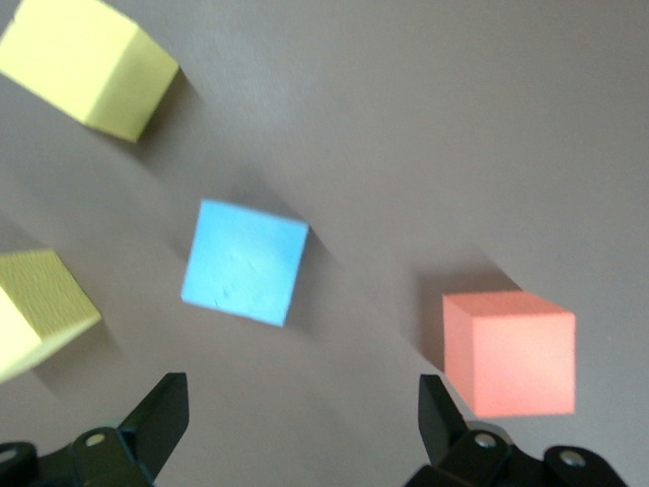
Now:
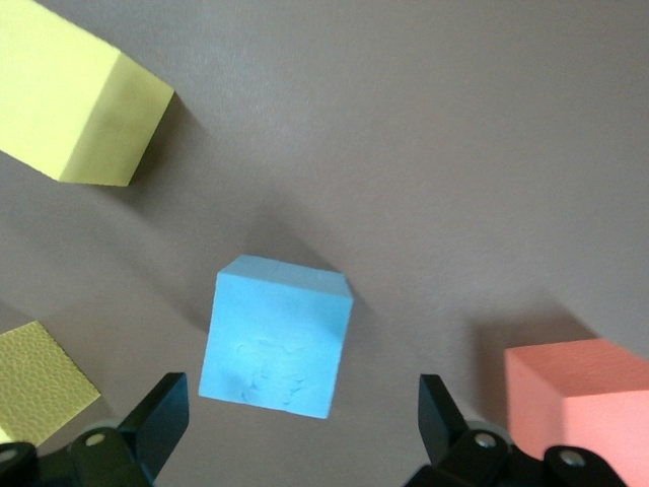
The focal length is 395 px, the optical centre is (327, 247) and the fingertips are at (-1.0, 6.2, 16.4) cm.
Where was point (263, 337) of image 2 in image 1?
[234, 254]
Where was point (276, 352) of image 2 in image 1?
[244, 268]
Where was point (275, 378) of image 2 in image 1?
[242, 289]
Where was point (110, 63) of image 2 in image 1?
[129, 34]
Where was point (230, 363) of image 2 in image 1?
[207, 273]
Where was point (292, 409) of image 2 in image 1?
[255, 316]
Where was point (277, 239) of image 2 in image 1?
[256, 192]
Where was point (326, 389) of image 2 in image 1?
[282, 302]
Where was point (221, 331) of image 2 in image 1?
[201, 246]
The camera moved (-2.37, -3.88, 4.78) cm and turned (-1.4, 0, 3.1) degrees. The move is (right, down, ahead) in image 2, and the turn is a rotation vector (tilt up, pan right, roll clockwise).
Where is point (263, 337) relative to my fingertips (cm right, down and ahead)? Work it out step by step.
Match in image 1: (234, 254)
Lens distortion: small
Without the rotation = (234, 254) rotated by (1.4, 0, -3.1) degrees = (234, 249)
Parallax in y = 249 - 337 = -88 px
Pixels from centre = 249 - 247 = 2 px
Depth = (focal length × move down - pixels from centre × move ahead) / parallax = (395 × (-3.88) - 2 × 4.78) / (-88) = (-1532.6 - 9.56) / (-88) = -1542.16 / (-88) = 17.5 cm
Right of the camera = (x - centre x) × depth / focal length = (263 - 327) × 17.5 / 395 = -2.8 cm
Down from the camera = (y - centre y) × depth / focal length = (337 - 247) × 17.5 / 395 = 4.0 cm
From the fingertips = (right, down, depth) - fingertips = (-2.8, 4.0, 17.5) - (-1.0, 6.2, 16.4) = (-1.8, -2.2, 1.1) cm
Would closing now pinch that exact spot? no
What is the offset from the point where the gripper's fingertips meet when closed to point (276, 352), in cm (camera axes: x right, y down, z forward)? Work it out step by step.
Match in image 1: (244, 268)
Lens distortion: small
Without the rotation = (244, 268) rotated by (1.4, 0, -3.1) degrees = (245, 263)
Parallax in y = 263 - 352 = -89 px
Pixels from centre = 263 - 247 = 16 px
Depth = (focal length × move down - pixels from centre × move ahead) / parallax = (395 × (-3.88) - 16 × 4.78) / (-89) = (-1532.6 - 76.48) / (-89) = -1609.08 / (-89) = 18.1 cm
Right of the camera = (x - centre x) × depth / focal length = (276 - 327) × 18.1 / 395 = -2.3 cm
Down from the camera = (y - centre y) × depth / focal length = (352 - 247) × 18.1 / 395 = 4.8 cm
From the fingertips = (right, down, depth) - fingertips = (-2.3, 4.8, 18.1) - (-1.0, 6.2, 16.4) = (-1.3, -1.4, 1.7) cm
Would closing now pinch that exact spot? no
